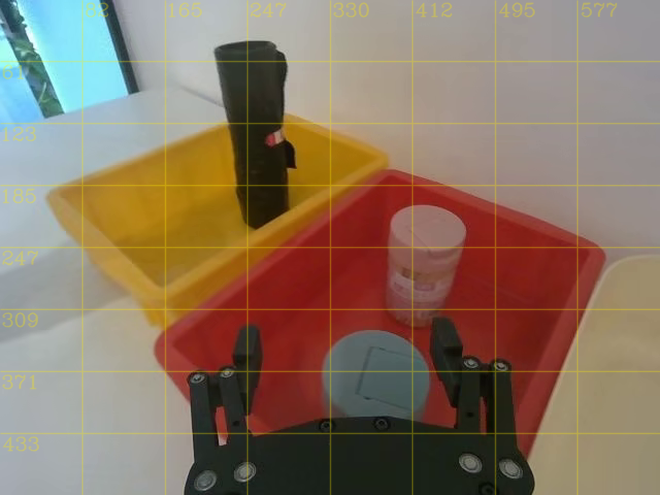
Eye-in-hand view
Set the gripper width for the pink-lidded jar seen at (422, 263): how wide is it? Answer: About 4.6cm.
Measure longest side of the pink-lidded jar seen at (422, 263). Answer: About 8.8cm.
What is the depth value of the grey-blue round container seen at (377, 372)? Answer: About 18.6cm.
